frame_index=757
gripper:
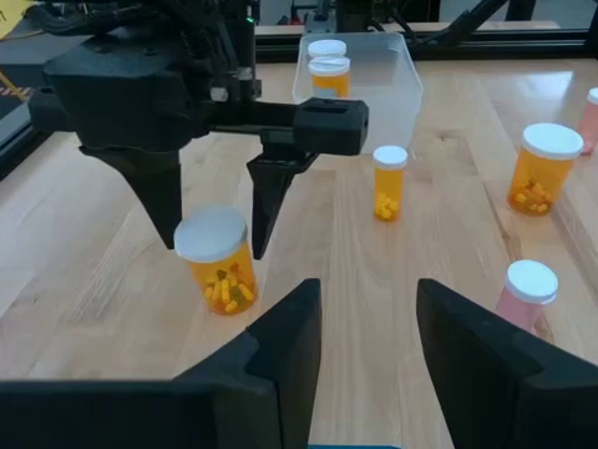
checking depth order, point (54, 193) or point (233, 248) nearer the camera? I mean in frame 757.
Point (233, 248), I think.
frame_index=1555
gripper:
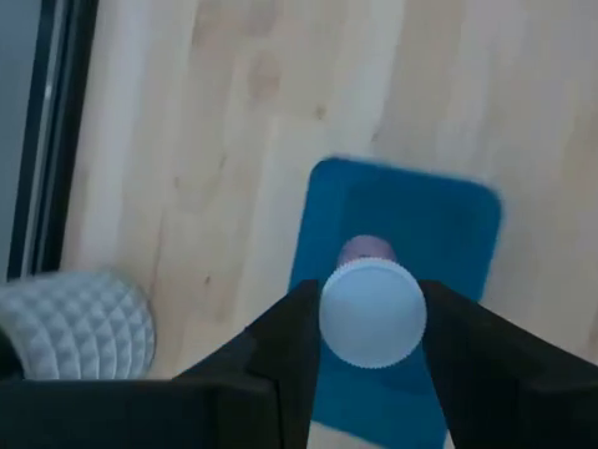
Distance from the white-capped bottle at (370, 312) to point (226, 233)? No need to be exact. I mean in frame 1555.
They're about 29 centimetres apart.
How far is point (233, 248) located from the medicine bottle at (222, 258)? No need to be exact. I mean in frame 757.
1 centimetre or so.
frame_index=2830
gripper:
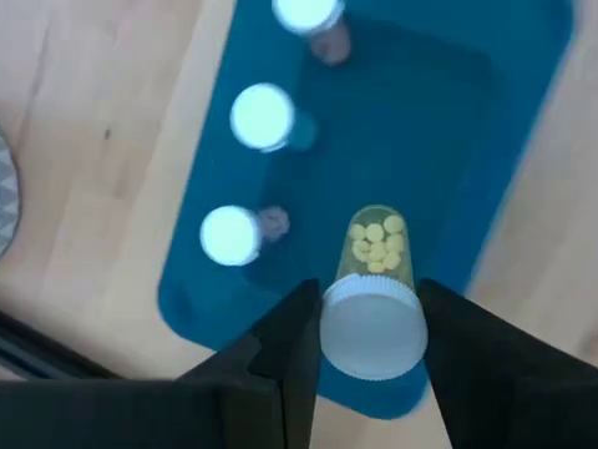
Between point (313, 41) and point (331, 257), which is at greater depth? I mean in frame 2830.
Point (331, 257) is more distant.
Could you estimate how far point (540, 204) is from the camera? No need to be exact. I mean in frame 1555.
Somewhere near 28 centimetres.
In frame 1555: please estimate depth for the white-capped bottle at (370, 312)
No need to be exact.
I'd estimate 10 centimetres.
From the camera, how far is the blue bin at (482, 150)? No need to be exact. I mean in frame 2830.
21 centimetres or so.
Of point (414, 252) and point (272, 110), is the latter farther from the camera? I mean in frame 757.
nope
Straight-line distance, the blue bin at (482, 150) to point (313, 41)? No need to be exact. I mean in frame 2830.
Around 10 centimetres.
